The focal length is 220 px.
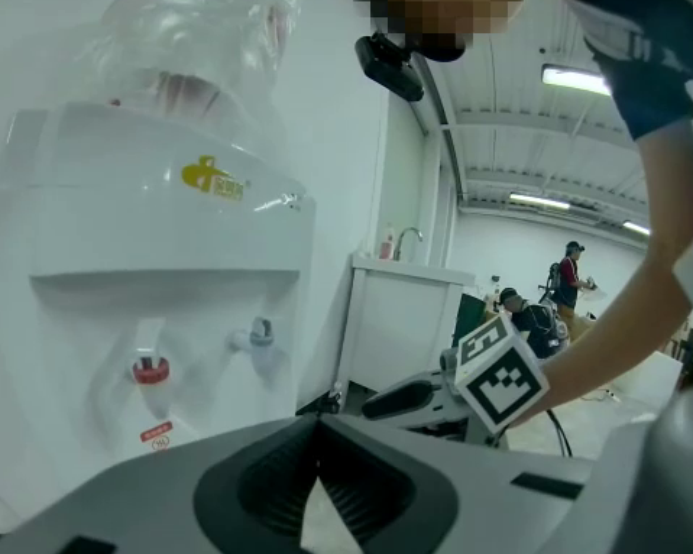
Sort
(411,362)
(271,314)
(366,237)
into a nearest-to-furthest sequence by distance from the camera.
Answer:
(271,314) < (411,362) < (366,237)

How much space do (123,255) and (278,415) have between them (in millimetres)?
300

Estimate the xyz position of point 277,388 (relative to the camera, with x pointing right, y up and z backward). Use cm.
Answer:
(-9.8, -16.1, -27.7)

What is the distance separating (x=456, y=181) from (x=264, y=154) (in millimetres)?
5576

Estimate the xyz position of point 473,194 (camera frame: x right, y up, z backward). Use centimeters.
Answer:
(356.5, 234.1, -571.5)

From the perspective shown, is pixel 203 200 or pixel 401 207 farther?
pixel 401 207

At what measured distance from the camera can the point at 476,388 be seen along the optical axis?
0.162 metres

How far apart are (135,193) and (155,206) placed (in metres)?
0.016

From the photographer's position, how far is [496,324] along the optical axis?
0.204m

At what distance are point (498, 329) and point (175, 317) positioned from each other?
30.6 centimetres

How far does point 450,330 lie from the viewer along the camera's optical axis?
0.853m

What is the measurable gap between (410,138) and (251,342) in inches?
111.40

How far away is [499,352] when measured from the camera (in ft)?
0.532

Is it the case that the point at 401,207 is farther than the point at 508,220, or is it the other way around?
the point at 508,220

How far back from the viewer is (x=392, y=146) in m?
1.853

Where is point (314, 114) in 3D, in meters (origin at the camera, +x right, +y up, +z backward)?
(-0.097, 0.596, -0.710)

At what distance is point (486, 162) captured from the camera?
425.3 centimetres

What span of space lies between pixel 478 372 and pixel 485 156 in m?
5.400

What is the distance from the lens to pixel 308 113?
68.4cm

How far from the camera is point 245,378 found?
0.238m

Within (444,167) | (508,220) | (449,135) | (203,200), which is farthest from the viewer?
(508,220)

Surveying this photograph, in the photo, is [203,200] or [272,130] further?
[272,130]

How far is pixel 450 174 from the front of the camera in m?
4.102
